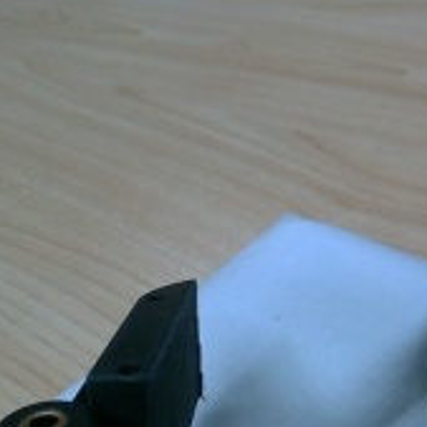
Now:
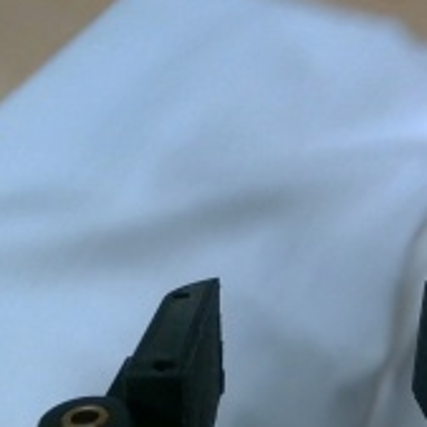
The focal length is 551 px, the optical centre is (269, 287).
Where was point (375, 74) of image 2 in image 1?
out of view
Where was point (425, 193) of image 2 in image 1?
out of view
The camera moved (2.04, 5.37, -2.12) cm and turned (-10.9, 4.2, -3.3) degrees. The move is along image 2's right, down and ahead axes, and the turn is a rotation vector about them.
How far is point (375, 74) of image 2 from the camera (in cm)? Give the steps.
Same point in image 1: out of view, so can't triangulate
Depth by eye ≈ 18.2 cm
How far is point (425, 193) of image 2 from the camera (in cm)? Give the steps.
Same point in image 1: out of view, so can't triangulate
Depth by eye ≈ 14.5 cm
